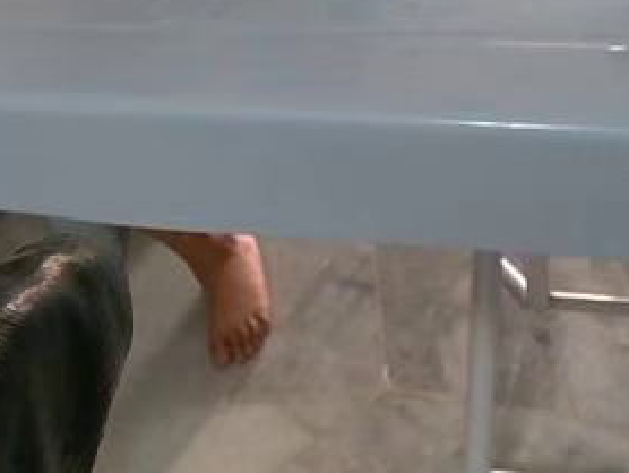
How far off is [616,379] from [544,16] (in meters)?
0.844

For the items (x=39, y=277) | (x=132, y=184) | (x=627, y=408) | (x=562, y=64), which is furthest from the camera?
(x=627, y=408)

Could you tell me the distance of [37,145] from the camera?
0.261 meters

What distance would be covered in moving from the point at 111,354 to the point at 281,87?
0.150m

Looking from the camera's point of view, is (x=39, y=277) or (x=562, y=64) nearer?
(x=39, y=277)

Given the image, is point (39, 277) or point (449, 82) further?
point (449, 82)

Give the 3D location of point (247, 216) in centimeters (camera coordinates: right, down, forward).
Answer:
(-1.8, -0.5, 25.3)

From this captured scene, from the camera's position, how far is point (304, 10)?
26.6cm

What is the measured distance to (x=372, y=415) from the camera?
1.028m

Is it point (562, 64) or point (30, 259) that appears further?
point (562, 64)

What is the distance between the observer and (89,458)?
0.091 metres

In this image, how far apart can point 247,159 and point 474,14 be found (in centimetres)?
7.3

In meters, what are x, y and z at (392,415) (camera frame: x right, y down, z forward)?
(0.087, 0.200, 1.024)

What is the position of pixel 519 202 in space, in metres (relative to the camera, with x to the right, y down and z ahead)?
(0.049, -0.008, 0.221)

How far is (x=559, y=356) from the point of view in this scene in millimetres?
1044

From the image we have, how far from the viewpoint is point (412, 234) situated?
237 millimetres

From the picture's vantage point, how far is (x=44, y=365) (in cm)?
7.9

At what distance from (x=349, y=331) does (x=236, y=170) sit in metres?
0.892

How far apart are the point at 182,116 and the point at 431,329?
2.922 ft

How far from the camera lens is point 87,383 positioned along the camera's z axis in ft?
0.293

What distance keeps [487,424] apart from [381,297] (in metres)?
0.380

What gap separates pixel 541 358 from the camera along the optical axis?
1.045 metres

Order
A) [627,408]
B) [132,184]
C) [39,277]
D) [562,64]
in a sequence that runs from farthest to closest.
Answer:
[627,408] > [132,184] > [562,64] > [39,277]
